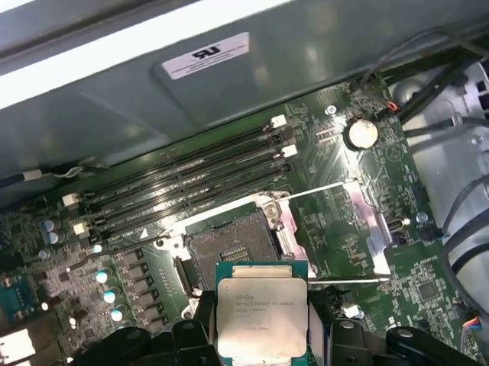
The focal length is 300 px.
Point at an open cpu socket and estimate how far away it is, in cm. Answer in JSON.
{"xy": [229, 248], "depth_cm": 21.4}
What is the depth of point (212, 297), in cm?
14.4
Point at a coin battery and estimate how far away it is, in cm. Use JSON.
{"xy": [361, 133], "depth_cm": 20.9}
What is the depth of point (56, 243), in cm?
21.8
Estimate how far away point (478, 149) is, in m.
0.23
